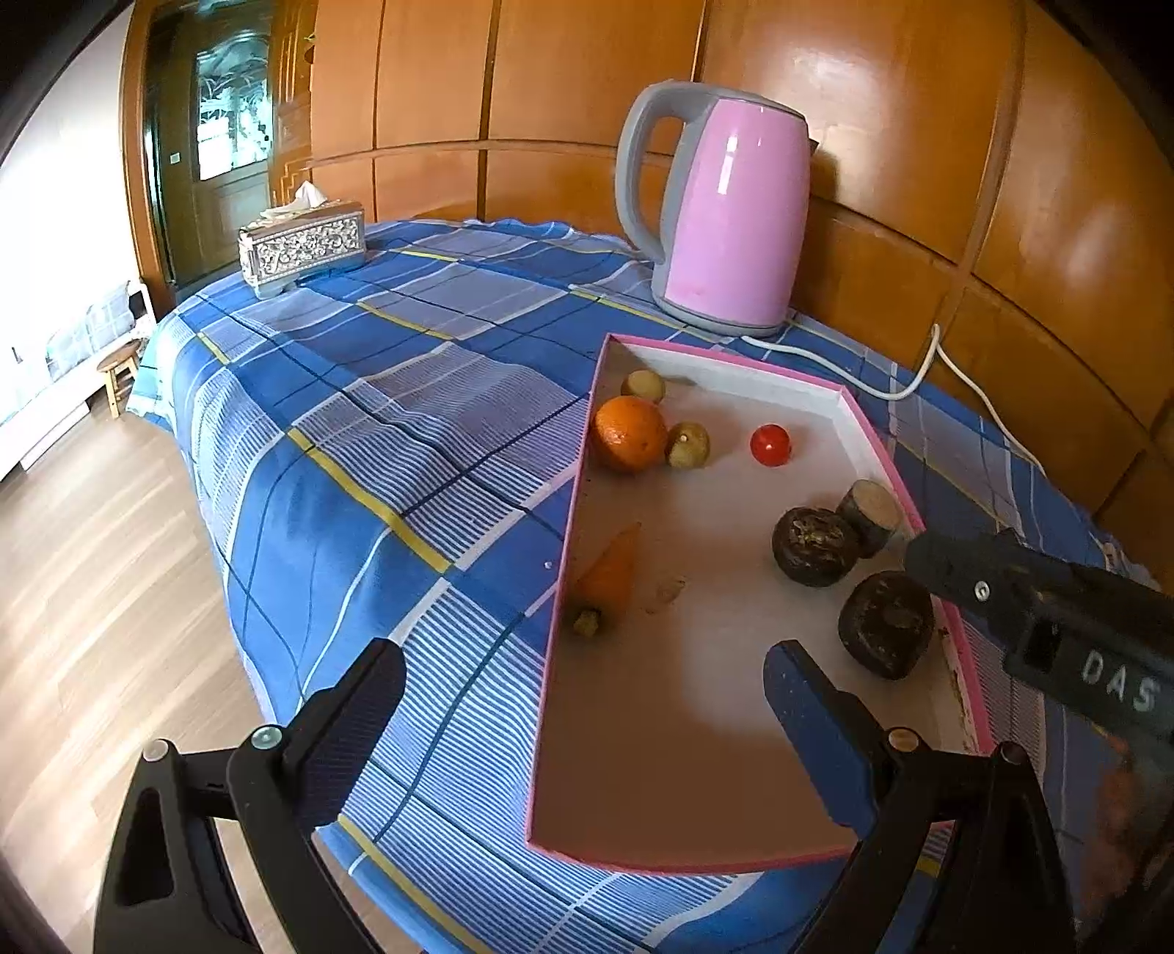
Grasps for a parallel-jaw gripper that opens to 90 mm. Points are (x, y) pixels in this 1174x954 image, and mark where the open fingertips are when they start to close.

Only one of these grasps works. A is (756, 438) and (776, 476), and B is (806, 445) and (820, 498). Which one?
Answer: A

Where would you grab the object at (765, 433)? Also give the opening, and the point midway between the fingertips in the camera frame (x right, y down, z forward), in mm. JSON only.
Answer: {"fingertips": [[720, 433], [812, 481]], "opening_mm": 64, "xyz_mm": [110, -33, 254]}

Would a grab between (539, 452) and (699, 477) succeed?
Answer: Yes

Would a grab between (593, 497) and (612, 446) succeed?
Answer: No

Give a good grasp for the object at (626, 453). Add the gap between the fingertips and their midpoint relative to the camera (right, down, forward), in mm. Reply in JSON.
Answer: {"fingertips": [[557, 461], [679, 480]], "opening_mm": 63, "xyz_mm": [18, -20, 226]}

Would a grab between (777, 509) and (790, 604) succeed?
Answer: Yes

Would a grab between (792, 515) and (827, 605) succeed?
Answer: Yes

